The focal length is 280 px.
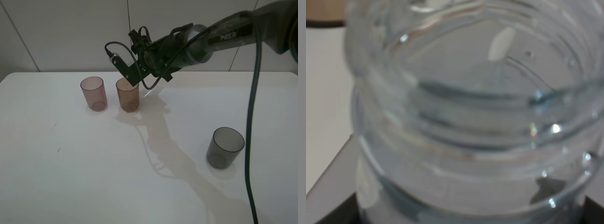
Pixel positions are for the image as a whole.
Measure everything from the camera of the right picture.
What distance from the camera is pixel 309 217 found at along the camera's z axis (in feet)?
0.997

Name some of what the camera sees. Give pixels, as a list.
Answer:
- clear bottle (473,117)
